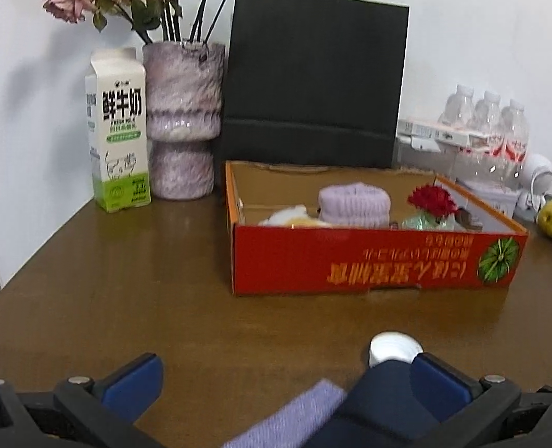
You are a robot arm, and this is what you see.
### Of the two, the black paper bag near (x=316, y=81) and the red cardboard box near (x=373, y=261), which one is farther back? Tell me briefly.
The black paper bag.

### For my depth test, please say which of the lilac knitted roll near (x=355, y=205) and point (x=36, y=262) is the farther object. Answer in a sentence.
The lilac knitted roll near (x=355, y=205) lies farther out.

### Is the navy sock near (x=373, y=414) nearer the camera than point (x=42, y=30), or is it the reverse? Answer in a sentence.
The navy sock near (x=373, y=414) is closer.

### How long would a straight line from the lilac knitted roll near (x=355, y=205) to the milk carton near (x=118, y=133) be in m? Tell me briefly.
Roughly 0.329 meters.

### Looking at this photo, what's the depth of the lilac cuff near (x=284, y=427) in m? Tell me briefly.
Around 0.187 meters.

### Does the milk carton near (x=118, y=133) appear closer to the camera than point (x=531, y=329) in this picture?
no

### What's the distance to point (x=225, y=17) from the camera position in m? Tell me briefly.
About 0.575 meters.

